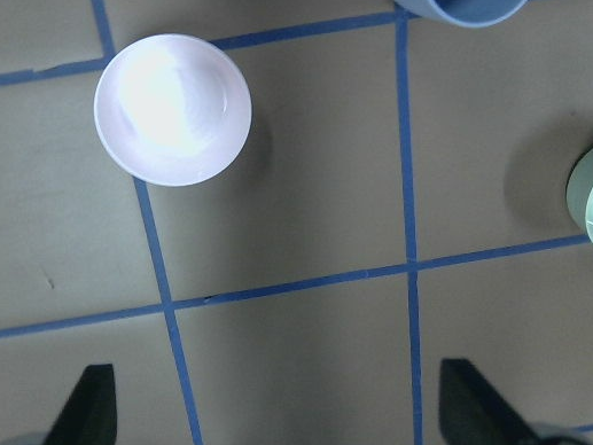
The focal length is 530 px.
| the pink bowl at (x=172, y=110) forward distance from tips along the gripper's axis | 11.9 inches |
| gripper-frame vertical shift to the pink bowl | up: 3.3 inches |
| side offset from the gripper to the pink bowl | left: 2.6 inches |
